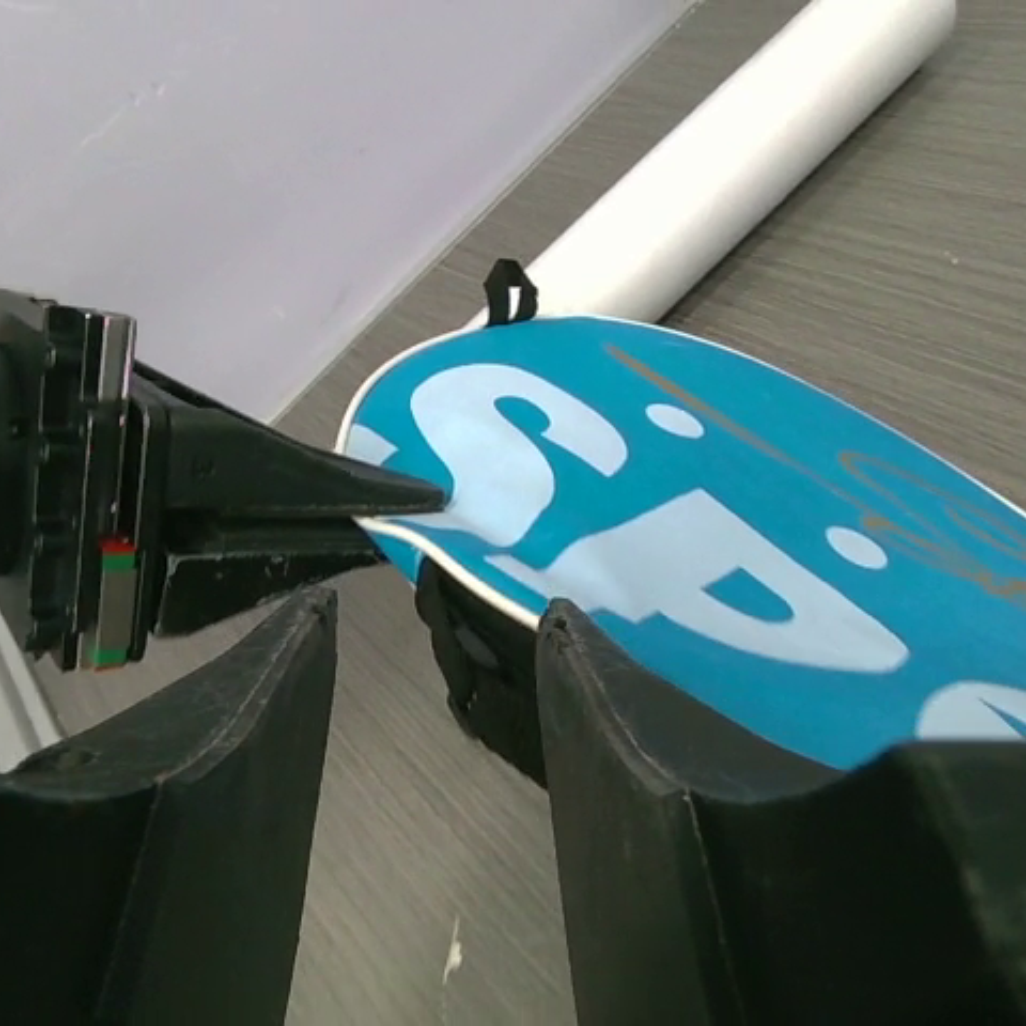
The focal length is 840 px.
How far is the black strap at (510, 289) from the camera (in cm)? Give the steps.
Physical span ≈ 2.5 cm
Opposite edges: (507, 258), (514, 322)
Span in the image = √((514 − 507)² + (322 − 258)²) = 64 px
Distance = focal length × physical span / span in the image = 840 × 2.5 / 64 = 32.8 cm
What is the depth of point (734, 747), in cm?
8.1
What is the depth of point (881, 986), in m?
0.039
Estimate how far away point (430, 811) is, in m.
0.351
